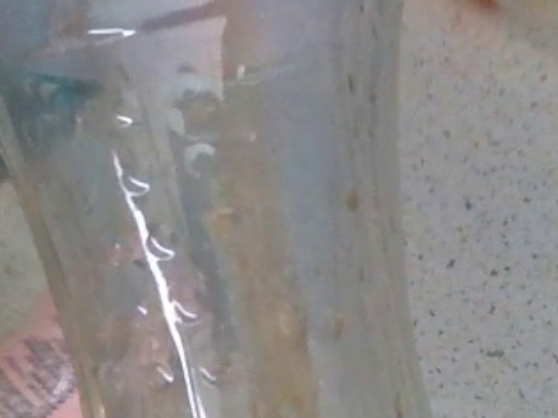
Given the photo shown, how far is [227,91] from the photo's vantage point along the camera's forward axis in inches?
2.50

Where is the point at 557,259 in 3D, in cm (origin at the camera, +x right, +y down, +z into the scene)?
(13.0, 2.4, 31.9)

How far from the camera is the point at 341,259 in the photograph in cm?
6.6

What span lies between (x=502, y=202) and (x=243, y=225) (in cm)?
29.4

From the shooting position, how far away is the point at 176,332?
0.064 metres

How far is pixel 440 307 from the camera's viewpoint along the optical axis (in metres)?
0.318

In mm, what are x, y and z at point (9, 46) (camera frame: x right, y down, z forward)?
(-26, -16, 69)

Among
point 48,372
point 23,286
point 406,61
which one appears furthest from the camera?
point 406,61

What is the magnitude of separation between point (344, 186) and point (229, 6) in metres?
0.020

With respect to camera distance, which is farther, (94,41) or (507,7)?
(507,7)

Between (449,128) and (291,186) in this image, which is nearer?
(291,186)

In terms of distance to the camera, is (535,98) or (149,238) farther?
(535,98)

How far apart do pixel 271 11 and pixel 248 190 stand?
0.055 feet

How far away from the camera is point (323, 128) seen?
0.217ft

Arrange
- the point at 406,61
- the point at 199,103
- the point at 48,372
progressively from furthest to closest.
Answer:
the point at 406,61 > the point at 48,372 > the point at 199,103

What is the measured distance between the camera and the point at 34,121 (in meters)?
0.069

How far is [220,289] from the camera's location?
0.209 ft

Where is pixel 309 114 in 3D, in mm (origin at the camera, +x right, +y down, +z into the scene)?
(3, -9, 66)

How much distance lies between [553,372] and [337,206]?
10.54 inches

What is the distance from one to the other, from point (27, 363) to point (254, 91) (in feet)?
0.785

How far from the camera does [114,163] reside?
65 millimetres

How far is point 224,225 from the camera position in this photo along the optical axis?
6.4 centimetres
